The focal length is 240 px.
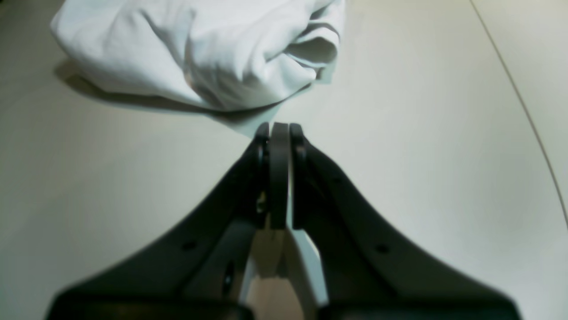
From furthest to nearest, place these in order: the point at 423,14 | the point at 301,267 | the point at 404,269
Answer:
1. the point at 423,14
2. the point at 301,267
3. the point at 404,269

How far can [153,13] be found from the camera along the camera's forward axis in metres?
0.175

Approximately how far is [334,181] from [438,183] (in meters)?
0.087

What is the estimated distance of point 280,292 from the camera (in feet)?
0.363

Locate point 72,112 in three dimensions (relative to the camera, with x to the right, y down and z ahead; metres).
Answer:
(-0.172, -0.039, 0.195)

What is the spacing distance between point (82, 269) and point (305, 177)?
0.119 m

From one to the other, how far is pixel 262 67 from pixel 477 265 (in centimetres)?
15.3

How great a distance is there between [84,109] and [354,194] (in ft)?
0.749

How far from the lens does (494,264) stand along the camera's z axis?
0.107 meters

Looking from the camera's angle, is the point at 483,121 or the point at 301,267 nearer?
the point at 301,267

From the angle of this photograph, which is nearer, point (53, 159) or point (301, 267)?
point (301, 267)

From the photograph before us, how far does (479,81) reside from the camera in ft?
0.619

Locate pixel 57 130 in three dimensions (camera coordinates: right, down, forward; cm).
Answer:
(-17.3, -2.3, 18.3)

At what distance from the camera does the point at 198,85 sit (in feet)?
0.586

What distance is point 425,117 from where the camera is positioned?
16.5 centimetres

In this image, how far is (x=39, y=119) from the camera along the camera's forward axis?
0.191 m

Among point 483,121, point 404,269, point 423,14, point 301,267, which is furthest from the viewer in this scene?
point 423,14

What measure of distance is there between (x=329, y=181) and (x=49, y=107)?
248mm

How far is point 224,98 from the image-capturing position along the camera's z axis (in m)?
0.173

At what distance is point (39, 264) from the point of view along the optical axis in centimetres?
11.9

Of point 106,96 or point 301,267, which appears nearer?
point 301,267

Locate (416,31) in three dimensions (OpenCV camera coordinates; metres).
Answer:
(0.135, -0.132, 0.247)

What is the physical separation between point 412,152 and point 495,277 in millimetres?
71
